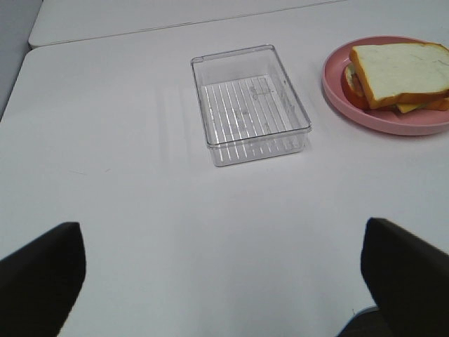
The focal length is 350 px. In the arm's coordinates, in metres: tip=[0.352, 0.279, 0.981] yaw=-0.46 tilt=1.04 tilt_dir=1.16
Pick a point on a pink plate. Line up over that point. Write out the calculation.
Pink plate: pixel (419, 122)
Going straight down, the gripper lands: below the picture
Error right in the picture ≈ 0.253 m
Error up in the picture ≈ 0.278 m
Picture right, in the arm's axes = (cos(yaw), sin(yaw)) = (cos(-0.46), sin(-0.46)) = (0.896, -0.444)
Picture up, in the arm's axes = (-sin(yaw), cos(yaw)) = (0.444, 0.896)
Move = error right · picture right + error up · picture up = 0.253 · (0.896, -0.444) + 0.278 · (0.444, 0.896) = (0.350, 0.137) m
Target = tip + move = (0.352, 0.279) + (0.350, 0.137) = (0.702, 0.416) m
Distance to move = √(0.350² + 0.137²) = 0.376 m
Lined up before moving (within 0.02 m)? 0.376 ≥ 0.02, so no
